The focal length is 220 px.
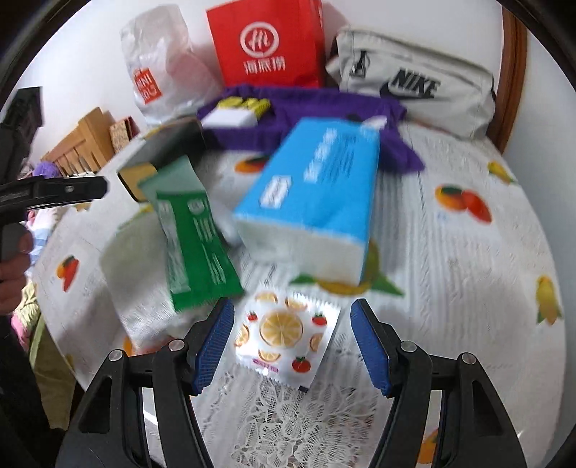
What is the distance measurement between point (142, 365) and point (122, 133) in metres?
1.025

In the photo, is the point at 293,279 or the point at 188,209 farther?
the point at 188,209

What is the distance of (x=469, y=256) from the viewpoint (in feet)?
0.528

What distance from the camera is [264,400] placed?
11.7 centimetres

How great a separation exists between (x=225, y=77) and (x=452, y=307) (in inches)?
23.34

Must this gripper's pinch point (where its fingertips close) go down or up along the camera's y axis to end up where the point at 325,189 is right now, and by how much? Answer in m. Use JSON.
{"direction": "up", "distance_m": 0.073}

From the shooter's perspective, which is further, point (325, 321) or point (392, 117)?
point (392, 117)

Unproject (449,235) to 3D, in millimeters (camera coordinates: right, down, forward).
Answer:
(153, -9, 177)

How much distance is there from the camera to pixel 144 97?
370 millimetres

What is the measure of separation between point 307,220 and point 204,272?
8.7 cm

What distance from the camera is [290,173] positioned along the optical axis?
0.504 feet

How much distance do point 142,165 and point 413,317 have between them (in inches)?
12.03

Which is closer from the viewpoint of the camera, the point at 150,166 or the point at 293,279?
the point at 293,279

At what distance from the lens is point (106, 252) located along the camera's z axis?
148 millimetres

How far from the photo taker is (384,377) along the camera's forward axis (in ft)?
0.211

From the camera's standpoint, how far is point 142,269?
144 mm

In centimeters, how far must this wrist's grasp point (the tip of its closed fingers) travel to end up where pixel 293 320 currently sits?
2.6

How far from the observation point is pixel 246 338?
0.144 m

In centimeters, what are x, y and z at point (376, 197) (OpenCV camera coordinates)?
(8.6, -4.8, 21.3)

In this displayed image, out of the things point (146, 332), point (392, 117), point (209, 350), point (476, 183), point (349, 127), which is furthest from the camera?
point (392, 117)

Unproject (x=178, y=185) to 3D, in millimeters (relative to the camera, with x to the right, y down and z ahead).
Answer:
(-126, -65, 215)

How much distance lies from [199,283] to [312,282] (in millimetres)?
84

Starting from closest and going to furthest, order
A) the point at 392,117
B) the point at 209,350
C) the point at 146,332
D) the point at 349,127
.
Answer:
the point at 209,350
the point at 146,332
the point at 349,127
the point at 392,117

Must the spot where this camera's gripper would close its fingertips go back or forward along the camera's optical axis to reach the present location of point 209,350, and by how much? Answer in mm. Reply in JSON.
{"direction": "back", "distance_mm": 52}

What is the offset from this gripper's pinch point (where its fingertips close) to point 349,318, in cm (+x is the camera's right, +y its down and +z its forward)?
(3.8, 1.5, 1.7)

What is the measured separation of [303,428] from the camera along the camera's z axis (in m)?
0.103

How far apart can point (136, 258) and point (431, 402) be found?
245mm
